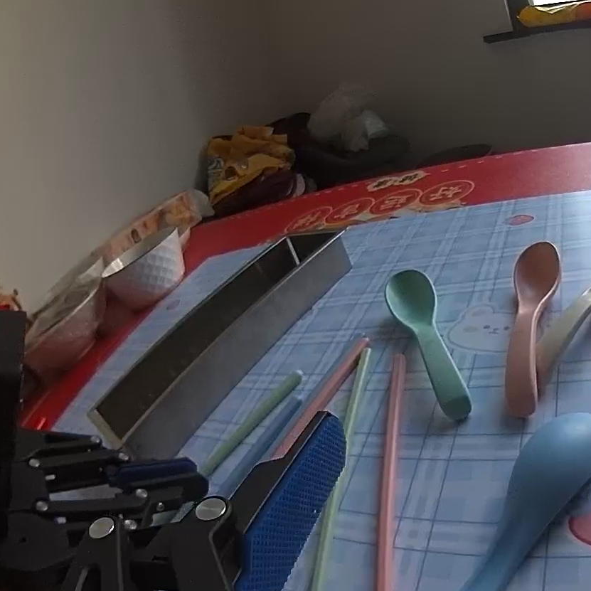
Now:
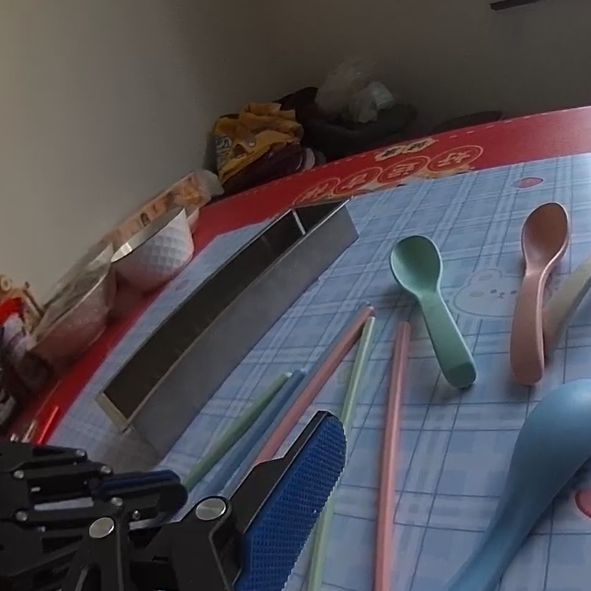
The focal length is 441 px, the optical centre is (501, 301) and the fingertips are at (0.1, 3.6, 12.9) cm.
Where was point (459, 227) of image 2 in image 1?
[452, 262]
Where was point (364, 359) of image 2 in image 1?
[361, 389]
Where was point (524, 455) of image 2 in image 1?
[520, 483]
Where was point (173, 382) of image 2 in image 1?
[171, 401]
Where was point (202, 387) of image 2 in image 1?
[201, 407]
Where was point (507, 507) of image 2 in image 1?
[506, 531]
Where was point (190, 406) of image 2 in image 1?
[189, 425]
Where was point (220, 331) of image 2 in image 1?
[219, 353]
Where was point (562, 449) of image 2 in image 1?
[556, 478]
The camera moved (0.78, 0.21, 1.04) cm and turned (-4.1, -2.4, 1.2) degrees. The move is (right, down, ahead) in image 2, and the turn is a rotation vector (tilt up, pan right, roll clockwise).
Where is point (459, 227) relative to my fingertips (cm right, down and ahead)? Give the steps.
In image 1: (452, 262)
Lens distortion: small
With the camera's turn undone = (452, 262) rotated by (4.1, 2.4, -1.2) degrees = (469, 231)
Parallax in x = 469 − 459 = 10 px
Pixels from centre = 469 − 501 = -32 px
Depth = (focal length × move right − pixels from centre × move ahead) ÷ parallax = (441 × 0.78 − (-32) × 1.04) ÷ 10 = (343.98 − (-33.28)) ÷ 10 = 377.26 ÷ 10 = 37.7 cm
Right of the camera ≈ -3.7 cm
Down from the camera ≈ -6.5 cm
From the fingertips = (right, down, depth) − fingertips = (-3.7, -6.5, 37.7) − (0.1, 3.6, 12.9) = (-3.8, -10.1, 24.8) cm
Between the fingers? no
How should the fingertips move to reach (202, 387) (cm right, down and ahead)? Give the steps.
In image 1: (201, 407)
Lens distortion: too large to triangulate
Depth by eye ≈ 25.6 cm
Right of the camera ≈ -21.3 cm
Down from the camera ≈ 6.1 cm
From the fingertips = (right, down, depth) − fingertips = (-21.3, 6.1, 25.6) − (0.1, 3.6, 12.9) = (-21.4, 2.5, 12.7) cm
Between the fingers? no
